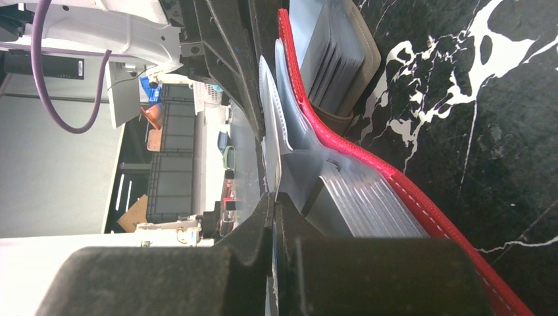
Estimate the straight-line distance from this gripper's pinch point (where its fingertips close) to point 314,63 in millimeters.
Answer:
107

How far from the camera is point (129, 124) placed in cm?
301.4

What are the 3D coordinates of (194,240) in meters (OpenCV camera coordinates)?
(-0.346, 0.323, 1.156)

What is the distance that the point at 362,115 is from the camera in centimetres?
17.9

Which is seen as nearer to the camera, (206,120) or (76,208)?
(206,120)

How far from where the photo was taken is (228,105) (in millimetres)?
1135

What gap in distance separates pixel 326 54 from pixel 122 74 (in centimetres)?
107.3

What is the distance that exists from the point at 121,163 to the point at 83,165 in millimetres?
322

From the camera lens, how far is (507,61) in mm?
93

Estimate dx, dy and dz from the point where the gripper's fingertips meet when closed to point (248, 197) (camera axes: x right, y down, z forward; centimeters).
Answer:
(-6.5, 5.9, 46.3)

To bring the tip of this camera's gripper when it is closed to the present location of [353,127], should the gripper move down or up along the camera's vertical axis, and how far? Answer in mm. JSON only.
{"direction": "up", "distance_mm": 41}

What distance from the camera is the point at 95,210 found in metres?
2.508

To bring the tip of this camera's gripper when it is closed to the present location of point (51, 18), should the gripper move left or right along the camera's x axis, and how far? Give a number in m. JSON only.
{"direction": "left", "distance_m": 0.275}

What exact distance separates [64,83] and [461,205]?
3801 mm

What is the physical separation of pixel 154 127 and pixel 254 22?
111.87 inches

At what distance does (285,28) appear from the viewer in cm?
13.4

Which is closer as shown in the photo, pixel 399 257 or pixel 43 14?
pixel 399 257

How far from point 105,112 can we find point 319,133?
345.5cm

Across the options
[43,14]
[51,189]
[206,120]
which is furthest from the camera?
[51,189]

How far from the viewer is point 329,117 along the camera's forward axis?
0.183m

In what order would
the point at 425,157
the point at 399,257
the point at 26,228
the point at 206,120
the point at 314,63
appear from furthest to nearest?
the point at 26,228, the point at 206,120, the point at 314,63, the point at 425,157, the point at 399,257

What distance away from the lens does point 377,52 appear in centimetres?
16.0

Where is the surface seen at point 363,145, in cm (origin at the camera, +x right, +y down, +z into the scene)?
(5.2, -0.9, 17.8)

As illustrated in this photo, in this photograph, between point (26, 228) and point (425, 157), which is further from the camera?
point (26, 228)

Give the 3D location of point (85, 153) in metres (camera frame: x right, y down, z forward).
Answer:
(-1.871, -0.076, 2.731)

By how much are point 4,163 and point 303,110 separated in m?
3.478

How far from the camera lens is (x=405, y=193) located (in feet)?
0.310
